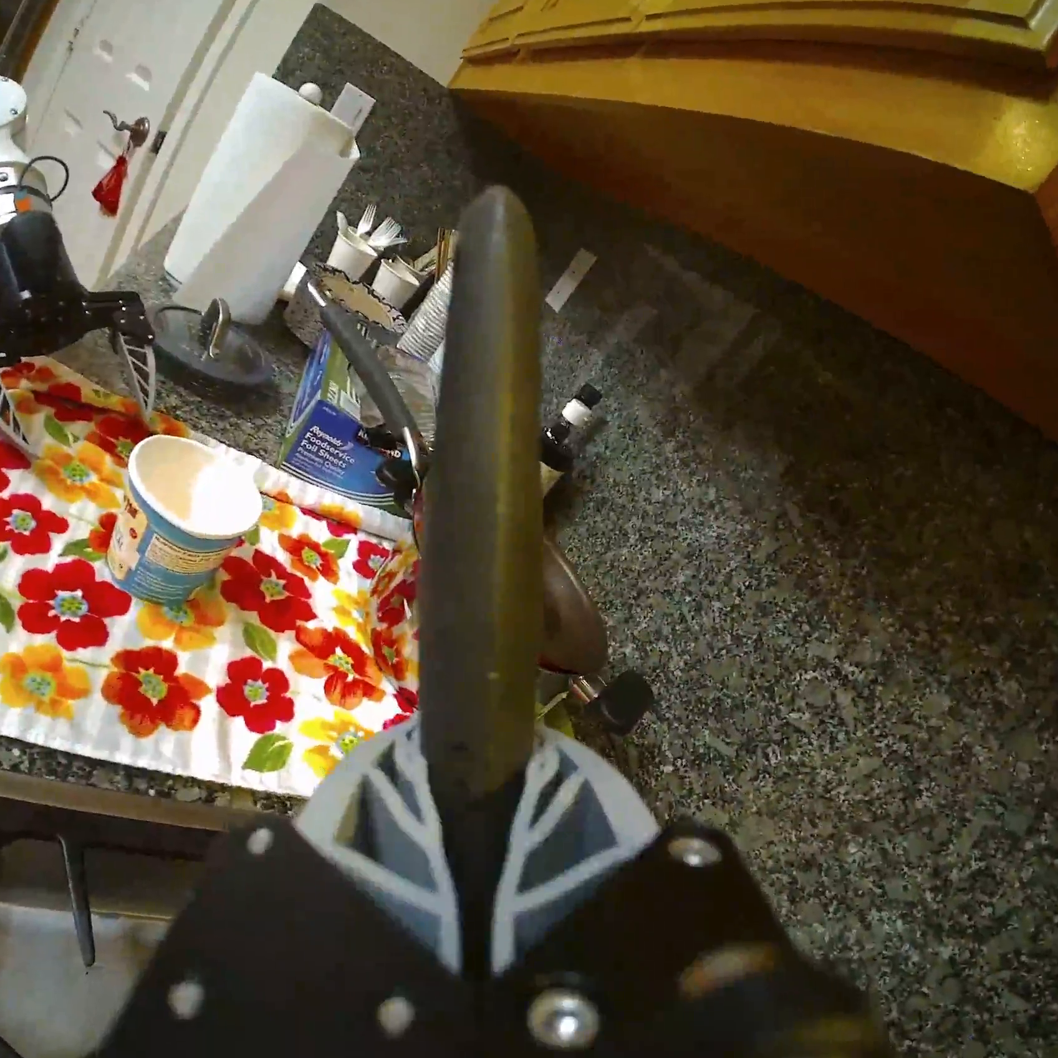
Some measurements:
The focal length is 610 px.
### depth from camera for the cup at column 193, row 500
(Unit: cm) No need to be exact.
40 cm.

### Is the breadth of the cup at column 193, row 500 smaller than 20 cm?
Yes.

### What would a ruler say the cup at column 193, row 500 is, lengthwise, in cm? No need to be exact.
11 cm.

